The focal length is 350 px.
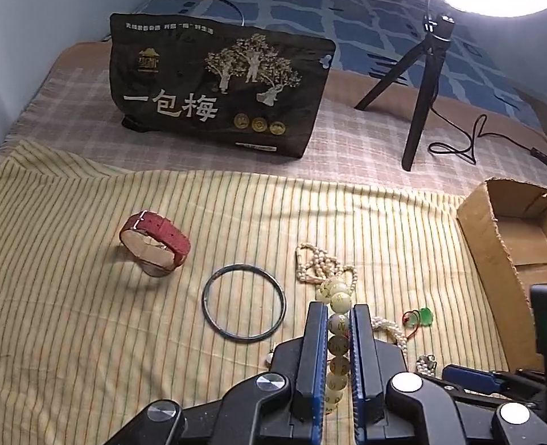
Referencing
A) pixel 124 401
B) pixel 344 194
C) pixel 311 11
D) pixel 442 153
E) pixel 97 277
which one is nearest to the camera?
pixel 124 401

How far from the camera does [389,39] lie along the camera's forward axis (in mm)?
742

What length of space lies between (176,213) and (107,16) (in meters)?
0.519

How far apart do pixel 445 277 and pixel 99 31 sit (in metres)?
0.715

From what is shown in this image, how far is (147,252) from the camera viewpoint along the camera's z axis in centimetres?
30.1

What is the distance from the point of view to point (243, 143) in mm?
388

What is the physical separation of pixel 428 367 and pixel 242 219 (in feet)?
0.728

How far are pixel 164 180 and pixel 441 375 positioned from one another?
32.4 cm

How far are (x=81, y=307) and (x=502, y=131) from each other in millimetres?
711

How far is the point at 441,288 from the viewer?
327 millimetres

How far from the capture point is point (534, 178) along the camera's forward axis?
1.573 feet

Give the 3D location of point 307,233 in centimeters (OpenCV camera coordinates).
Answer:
(3.3, 1.0, 34.3)

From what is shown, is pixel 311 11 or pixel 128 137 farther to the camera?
pixel 311 11

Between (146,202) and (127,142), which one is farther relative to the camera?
(127,142)

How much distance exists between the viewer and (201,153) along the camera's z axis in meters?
0.387

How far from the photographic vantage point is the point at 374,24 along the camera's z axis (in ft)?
2.595

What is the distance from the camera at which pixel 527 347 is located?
0.247 meters

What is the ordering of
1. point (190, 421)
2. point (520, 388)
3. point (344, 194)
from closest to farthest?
point (190, 421), point (520, 388), point (344, 194)

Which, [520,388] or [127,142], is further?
[127,142]

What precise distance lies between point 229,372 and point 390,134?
0.380 metres

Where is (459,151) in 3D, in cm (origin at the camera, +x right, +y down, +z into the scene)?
(27.6, -10.9, 46.9)

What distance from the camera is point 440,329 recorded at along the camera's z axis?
0.297m

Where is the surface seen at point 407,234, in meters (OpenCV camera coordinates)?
(0.143, 0.013, 0.358)
